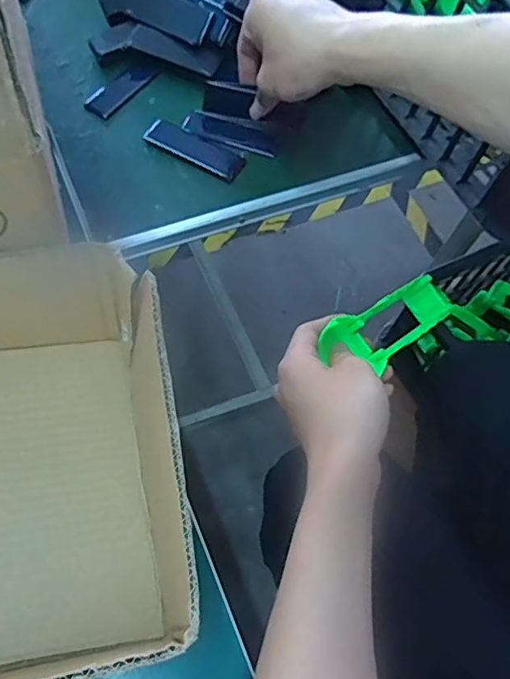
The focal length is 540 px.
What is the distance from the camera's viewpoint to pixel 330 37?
0.420 m

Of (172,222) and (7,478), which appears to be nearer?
(7,478)

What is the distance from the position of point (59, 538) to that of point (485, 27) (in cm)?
38.8

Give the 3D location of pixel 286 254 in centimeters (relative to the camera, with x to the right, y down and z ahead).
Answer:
(6.3, -19.7, 142.2)

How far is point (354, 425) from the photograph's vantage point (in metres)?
0.334

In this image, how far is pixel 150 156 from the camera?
1.718 feet

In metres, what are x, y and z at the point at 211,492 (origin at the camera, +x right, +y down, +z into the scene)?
(-0.095, 0.329, 1.113)

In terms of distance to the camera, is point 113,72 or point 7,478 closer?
point 7,478

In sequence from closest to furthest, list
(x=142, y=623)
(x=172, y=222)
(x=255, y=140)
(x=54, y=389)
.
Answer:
(x=142, y=623) → (x=54, y=389) → (x=172, y=222) → (x=255, y=140)

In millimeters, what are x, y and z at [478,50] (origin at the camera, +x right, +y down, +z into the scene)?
(123, -162, 367)

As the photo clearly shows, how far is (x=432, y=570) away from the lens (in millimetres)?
534

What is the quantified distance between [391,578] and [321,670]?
11.79 inches

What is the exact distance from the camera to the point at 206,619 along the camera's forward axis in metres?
0.305

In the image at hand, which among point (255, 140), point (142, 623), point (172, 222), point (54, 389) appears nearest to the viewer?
point (142, 623)

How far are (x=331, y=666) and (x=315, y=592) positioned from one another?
36 mm

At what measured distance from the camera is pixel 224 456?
3.817 feet

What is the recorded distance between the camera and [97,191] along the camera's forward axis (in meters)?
0.488

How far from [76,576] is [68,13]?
590 millimetres

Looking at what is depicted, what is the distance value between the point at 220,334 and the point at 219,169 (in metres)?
0.706

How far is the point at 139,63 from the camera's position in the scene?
1.860 ft

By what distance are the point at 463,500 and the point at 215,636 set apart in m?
0.329

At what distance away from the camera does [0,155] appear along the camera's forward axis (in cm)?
25.0

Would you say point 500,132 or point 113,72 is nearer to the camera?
point 500,132
